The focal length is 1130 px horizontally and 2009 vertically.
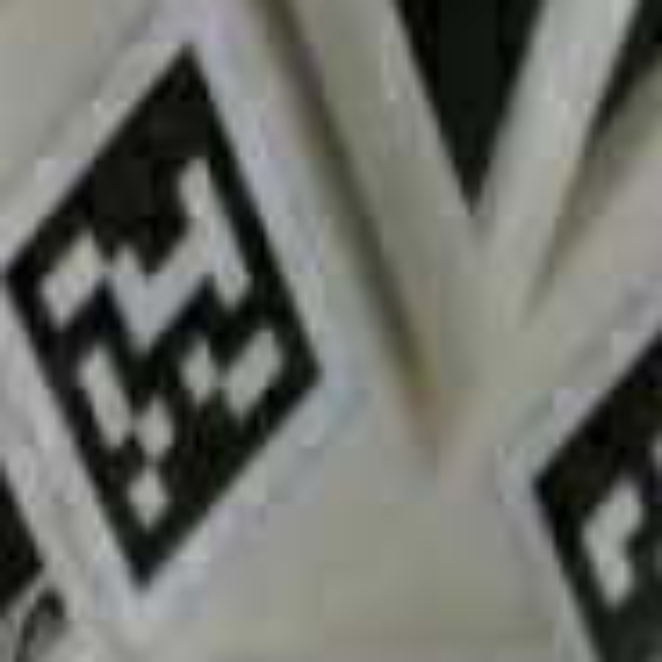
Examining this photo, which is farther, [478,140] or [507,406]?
[478,140]

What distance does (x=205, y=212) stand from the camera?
0.106m

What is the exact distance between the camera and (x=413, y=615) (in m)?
0.111

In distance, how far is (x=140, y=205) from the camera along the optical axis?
10.6 centimetres

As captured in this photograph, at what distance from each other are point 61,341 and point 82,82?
0.014 metres

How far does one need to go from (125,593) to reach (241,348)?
0.018m

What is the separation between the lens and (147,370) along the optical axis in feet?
0.353

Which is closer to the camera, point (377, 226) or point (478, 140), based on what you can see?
point (377, 226)

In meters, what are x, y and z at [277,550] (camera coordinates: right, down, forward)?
(-0.005, 0.012, 0.110)

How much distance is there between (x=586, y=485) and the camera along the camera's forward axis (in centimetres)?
10.9

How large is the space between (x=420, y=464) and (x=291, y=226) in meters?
0.018

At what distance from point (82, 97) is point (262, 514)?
0.027 m

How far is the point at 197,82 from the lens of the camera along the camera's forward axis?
10.5 centimetres

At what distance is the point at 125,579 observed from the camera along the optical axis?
11.0cm

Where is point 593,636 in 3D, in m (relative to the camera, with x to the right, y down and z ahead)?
(0.026, 0.017, 0.111)

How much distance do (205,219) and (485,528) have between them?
32 mm

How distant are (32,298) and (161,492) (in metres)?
0.016

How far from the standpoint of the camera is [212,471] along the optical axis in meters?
0.109

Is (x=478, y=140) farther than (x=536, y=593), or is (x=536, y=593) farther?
(x=478, y=140)

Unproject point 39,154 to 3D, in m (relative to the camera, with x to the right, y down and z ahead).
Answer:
(-0.027, -0.009, 0.105)

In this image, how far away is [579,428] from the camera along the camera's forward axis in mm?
109
